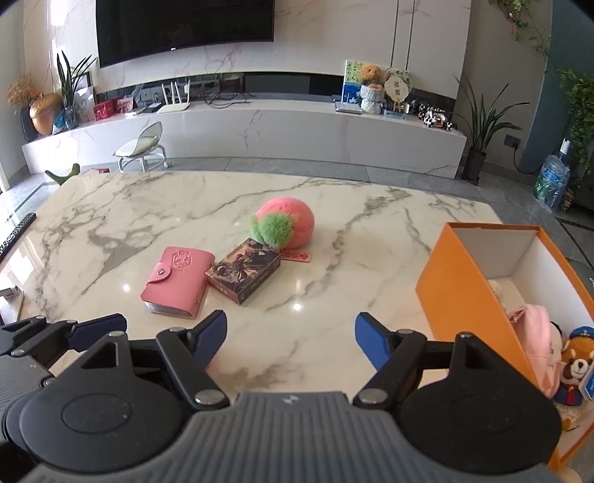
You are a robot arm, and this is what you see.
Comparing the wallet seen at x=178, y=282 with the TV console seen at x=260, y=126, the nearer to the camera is the wallet.
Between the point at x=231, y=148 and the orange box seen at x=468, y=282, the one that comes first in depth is the orange box seen at x=468, y=282.
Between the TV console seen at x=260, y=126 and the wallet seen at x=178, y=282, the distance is 1.32 meters.
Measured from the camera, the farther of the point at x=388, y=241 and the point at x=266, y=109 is the point at x=266, y=109.
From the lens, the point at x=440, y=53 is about 1.21 meters away.
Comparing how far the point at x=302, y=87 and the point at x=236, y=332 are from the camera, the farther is the point at x=302, y=87.
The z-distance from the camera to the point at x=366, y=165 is 1.55 meters.
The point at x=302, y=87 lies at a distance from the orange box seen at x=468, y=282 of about 1.63 meters.
